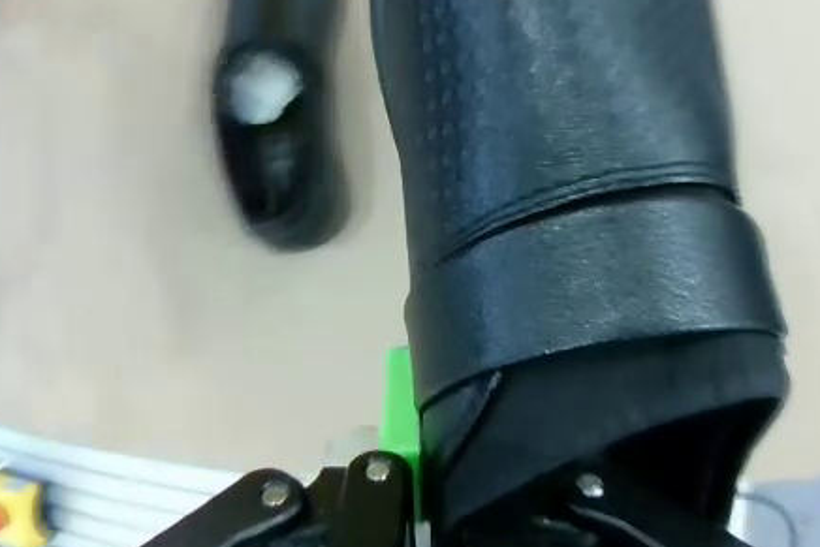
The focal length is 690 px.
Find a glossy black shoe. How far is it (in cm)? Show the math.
Location: (275, 109)
Edges: (219, 61), (332, 57)
Span in the image = √((332 − 219)² + (61 − 57)²) = 113 px
Real span ≈ 6.8 cm
Distance from the camera = focal length × real span ÷ span in the image = 690 × 6.8 ÷ 113 = 41.5 cm
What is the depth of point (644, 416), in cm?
8.8
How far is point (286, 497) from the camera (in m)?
0.095
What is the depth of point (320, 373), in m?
0.473
